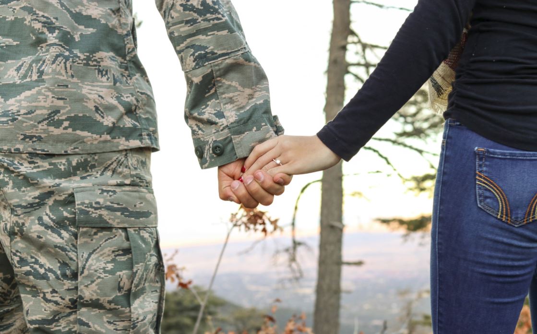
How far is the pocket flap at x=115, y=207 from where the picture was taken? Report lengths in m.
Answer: The camera is 1.558m from the pocket flap at x=115, y=207.
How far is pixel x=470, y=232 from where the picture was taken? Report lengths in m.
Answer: The camera is 1.383m from pixel x=470, y=232.
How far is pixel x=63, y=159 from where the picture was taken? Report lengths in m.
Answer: The camera is 1.548m from pixel x=63, y=159.
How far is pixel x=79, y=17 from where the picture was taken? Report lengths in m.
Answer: The camera is 1.589m from pixel x=79, y=17.
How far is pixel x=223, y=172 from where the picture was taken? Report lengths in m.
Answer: The camera is 1.689m from pixel x=223, y=172.
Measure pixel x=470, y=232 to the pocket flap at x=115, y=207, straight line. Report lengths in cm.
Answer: It comes to 70.3cm.
